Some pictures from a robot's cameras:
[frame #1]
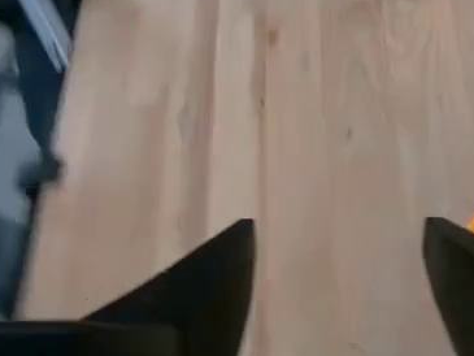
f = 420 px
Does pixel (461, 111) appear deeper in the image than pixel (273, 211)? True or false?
False

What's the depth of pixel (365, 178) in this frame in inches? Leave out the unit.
10.2

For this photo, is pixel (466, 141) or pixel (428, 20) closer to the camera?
pixel (466, 141)

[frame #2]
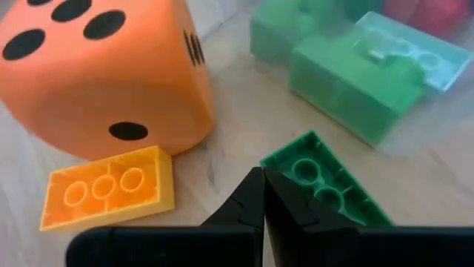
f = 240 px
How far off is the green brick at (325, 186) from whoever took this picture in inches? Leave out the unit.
4.4

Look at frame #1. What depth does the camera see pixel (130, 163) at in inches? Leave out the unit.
14.7

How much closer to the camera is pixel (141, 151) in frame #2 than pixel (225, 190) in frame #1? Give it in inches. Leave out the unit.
7.3

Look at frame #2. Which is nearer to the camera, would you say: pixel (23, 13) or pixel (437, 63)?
pixel (23, 13)

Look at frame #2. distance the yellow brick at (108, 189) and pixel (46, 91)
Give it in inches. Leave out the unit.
2.3

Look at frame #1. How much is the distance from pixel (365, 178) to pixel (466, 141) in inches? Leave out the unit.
2.5

